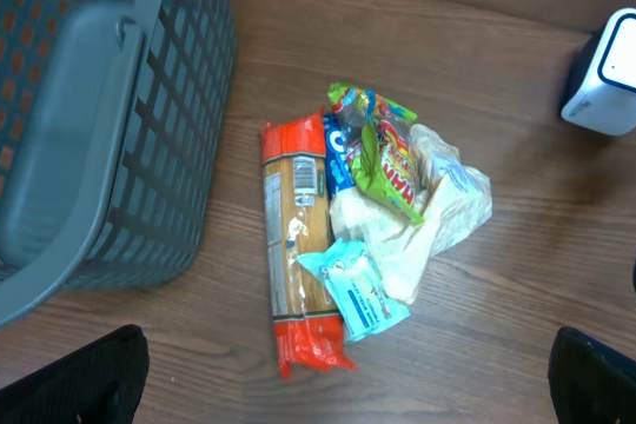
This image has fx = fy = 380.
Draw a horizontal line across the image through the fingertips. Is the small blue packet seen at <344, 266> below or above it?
above
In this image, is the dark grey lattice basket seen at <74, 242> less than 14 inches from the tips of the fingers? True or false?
true
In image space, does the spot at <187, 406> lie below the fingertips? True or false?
true
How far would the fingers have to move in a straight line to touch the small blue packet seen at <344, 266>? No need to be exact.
12 inches
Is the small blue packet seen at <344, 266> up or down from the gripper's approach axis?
down
